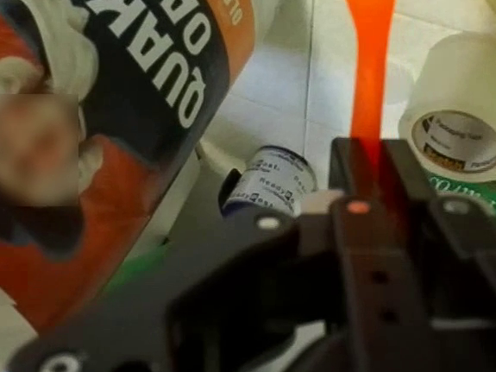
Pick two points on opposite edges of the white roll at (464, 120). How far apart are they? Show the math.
Physical span: about 7.3 cm
Endpoints: (450, 178), (486, 37)
Span in pixels = sqrt((486 - 450)^2 + (178 - 37)^2) = 146 px
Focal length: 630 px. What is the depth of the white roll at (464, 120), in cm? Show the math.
Distance = focal length * physical span / span in pixels = 630 * 7.3 / 146 = 31.5 cm
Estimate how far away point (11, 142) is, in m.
0.192
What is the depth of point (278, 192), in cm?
43.4
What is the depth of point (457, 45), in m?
0.313
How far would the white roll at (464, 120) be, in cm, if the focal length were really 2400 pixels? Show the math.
Distance = focal length * physical span / span in pixels = 2400 * 7.3 / 146 = 120.0 cm
